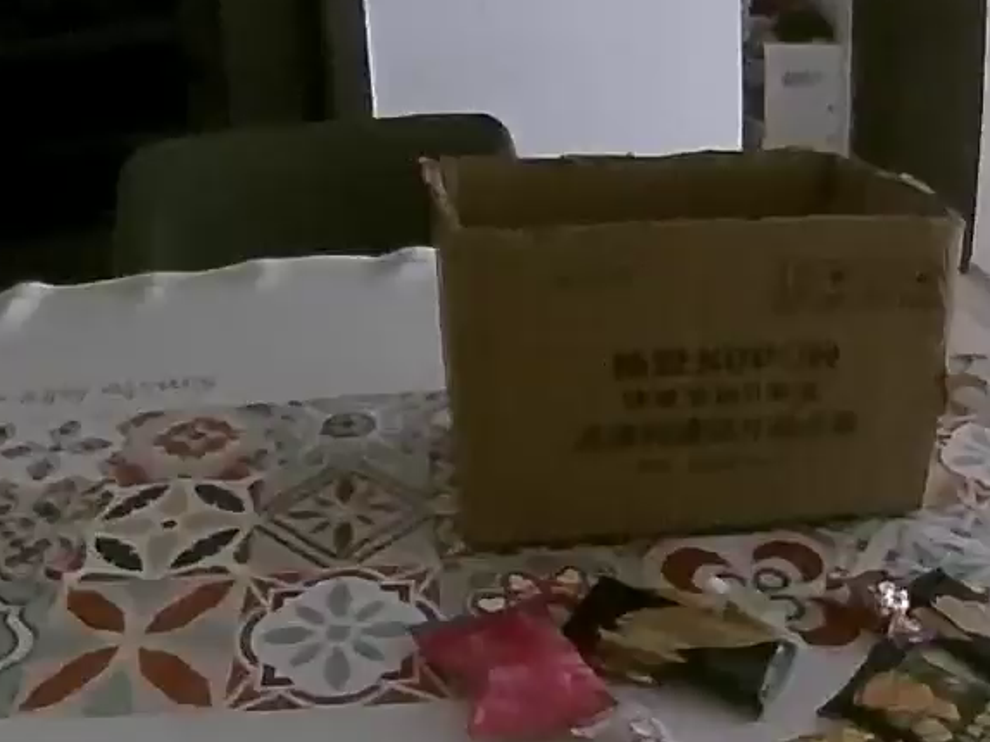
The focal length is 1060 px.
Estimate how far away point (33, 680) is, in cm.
42.3
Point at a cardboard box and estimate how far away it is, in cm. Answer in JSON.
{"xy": [666, 337], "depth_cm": 42.9}
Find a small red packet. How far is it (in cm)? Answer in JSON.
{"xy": [513, 665], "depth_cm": 37.7}
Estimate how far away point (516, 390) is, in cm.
44.2
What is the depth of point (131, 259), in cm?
92.0
